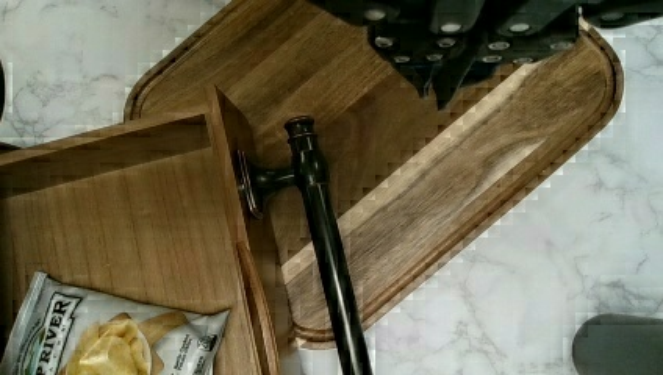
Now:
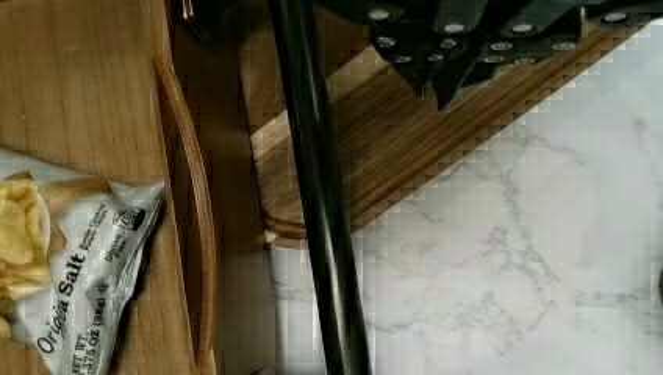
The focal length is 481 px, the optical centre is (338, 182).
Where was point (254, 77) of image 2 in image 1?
[281, 224]
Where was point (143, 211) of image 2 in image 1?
[215, 336]
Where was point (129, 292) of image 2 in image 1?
out of view
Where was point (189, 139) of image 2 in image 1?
[259, 292]
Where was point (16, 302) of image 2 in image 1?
out of view
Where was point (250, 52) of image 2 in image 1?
[277, 206]
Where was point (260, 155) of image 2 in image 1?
[289, 280]
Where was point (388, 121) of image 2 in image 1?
[379, 251]
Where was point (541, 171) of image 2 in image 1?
[487, 279]
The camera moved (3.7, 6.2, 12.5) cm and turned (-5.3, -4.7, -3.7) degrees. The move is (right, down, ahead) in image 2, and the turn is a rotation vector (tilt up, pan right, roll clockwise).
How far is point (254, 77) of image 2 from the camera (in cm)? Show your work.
Same point in image 1: (281, 224)
Lens distortion: small
Without the rotation = (281, 224) rotated by (5.3, 4.7, 3.7) degrees = (320, 177)
Shift in y = 177 − 77 = 100 px
Pixels from centre = 177 − 182 = -5 px
Depth = (focal length × move down − pixels from centre × move ahead) ÷ shift = (481 × 6.2 − (-5) × 12.5) ÷ 100 = (2982.2 − (-62.5)) ÷ 100 = 3044.7 ÷ 100 = 30.4 cm
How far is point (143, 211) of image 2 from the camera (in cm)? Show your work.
Same point in image 1: (215, 336)
Lens distortion: small
Without the rotation = (215, 336) rotated by (5.3, 4.7, 3.7) degrees = (251, 279)
Shift in x = 251 − 143 = 108 px
Pixels from centre = 251 − 338 = -87 px
Depth = (focal length × move right − pixels from centre × move ahead) ÷ shift = (481 × 3.7 − (-87) × 12.5) ÷ 108 = (1779.7 − (-1087.5)) ÷ 108 = 2867.2 ÷ 108 = 26.5 cm
